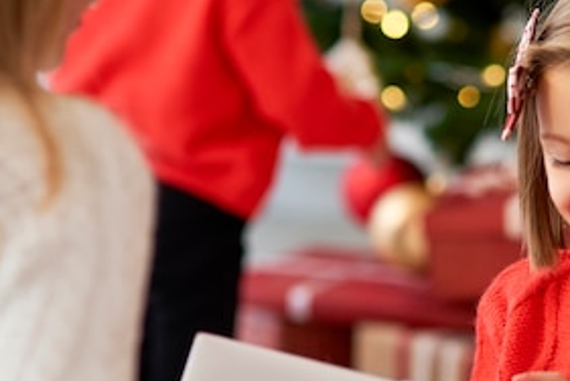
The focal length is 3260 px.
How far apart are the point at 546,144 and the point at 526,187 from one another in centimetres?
13

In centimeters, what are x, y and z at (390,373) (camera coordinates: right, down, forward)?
(17, 30, 533)

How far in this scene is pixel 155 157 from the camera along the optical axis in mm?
4576

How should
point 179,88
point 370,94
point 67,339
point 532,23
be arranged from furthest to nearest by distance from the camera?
point 370,94, point 179,88, point 532,23, point 67,339

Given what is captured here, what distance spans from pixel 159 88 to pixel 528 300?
2020 millimetres

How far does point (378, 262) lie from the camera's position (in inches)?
237

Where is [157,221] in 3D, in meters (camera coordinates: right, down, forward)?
(-0.18, 0.04, 4.62)

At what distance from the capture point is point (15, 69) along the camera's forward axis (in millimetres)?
1842

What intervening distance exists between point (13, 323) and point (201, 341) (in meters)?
0.48

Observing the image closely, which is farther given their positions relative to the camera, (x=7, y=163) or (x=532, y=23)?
(x=532, y=23)

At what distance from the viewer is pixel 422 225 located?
5.30 m

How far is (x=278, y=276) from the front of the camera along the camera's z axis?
5.72 meters

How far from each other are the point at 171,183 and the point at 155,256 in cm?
11

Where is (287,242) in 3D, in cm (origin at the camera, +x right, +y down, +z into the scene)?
(0, 12, 742)

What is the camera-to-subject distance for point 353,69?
5781 millimetres

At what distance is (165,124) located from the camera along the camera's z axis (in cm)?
455

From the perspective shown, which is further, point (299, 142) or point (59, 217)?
point (299, 142)

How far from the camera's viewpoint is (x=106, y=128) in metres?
1.83

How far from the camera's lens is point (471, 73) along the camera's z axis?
19.0ft

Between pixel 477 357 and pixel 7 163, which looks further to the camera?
pixel 477 357

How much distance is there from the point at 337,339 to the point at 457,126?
0.44 meters

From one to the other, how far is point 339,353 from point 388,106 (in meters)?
0.55

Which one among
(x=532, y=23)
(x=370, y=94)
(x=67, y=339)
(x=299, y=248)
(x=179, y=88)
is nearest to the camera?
(x=67, y=339)
